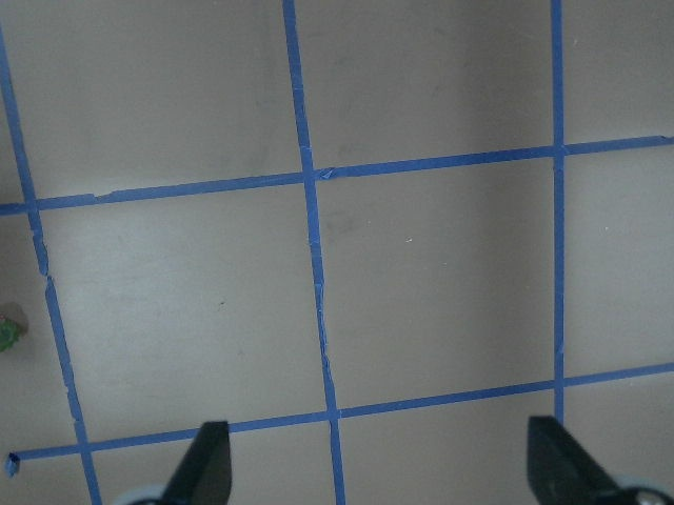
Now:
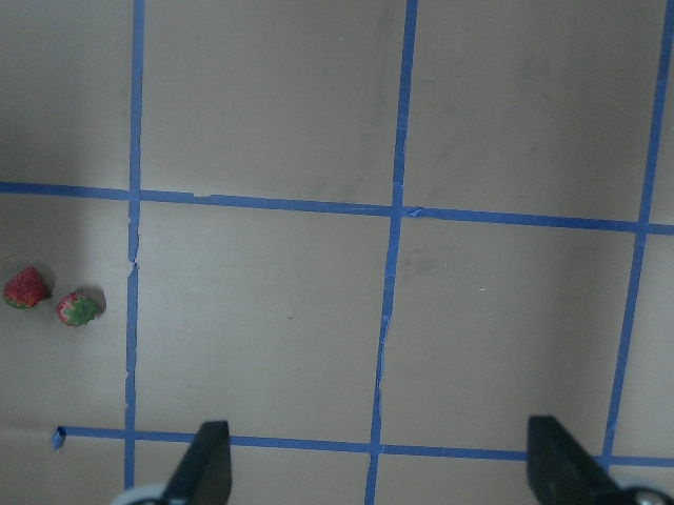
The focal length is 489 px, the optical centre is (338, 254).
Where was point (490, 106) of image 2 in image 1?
[384, 50]
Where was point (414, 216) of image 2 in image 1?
[327, 177]
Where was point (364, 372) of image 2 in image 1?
[308, 343]
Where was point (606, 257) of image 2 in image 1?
[527, 186]
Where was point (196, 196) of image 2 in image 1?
[96, 196]
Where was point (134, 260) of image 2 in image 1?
[46, 273]
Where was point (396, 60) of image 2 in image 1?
[277, 17]
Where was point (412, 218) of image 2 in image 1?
[325, 180]
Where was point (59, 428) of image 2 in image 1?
[11, 455]
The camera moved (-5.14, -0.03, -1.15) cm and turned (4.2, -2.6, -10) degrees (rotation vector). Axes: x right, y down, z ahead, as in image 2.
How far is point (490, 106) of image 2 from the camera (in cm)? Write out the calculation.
Match in image 1: (384, 50)
Lens distortion: small
Corrected for the turn = (384, 50) rotated by (-4.2, 2.6, 10) degrees = (436, 102)
Parallax in x = 436 - 490 = -54 px
Pixels from centre = 436 - 338 = 98 px
Depth = (focal length * move right - pixels from centre * move ahead) / parallax = (489 * (-5.14) - 98 * (-1.15)) / (-54) = (-2513.46 - (-112.7)) / (-54) = -2400.76 / (-54) = 44.5 cm
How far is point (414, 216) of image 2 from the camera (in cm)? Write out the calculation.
Match in image 1: (327, 177)
Lens distortion: small
Corrected for the turn = (327, 177) rotated by (-4.2, 2.6, 10) degrees = (359, 214)
Parallax in x = 359 - 414 = -55 px
Pixels from centre = 359 - 338 = 21 px
Depth = (focal length * move right - pixels from centre * move ahead) / parallax = (489 * (-5.14) - 21 * (-1.15)) / (-55) = (-2513.46 - (-24.15)) / (-55) = -2489.31 / (-55) = 45.3 cm
